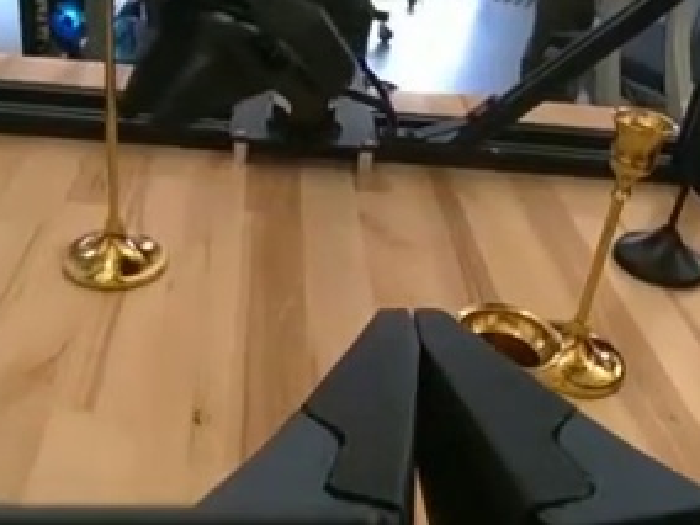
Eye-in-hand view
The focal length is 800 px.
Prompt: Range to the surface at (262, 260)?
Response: About 57.7 cm.

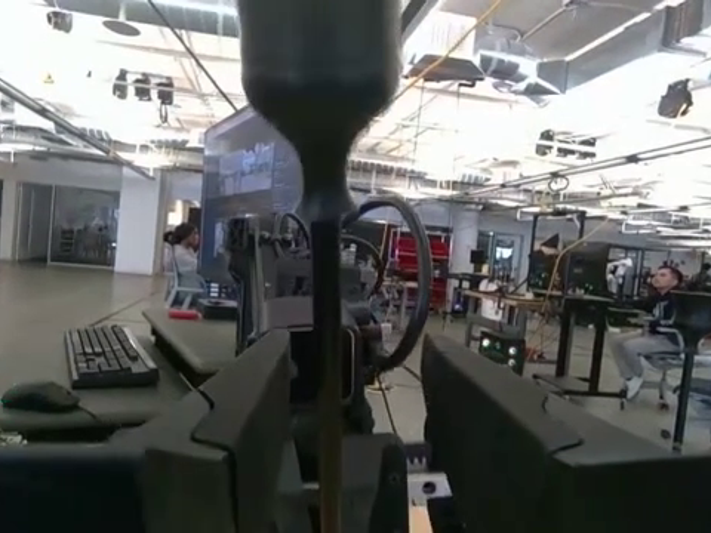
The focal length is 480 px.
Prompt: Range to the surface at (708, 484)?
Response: About 4.1 cm.

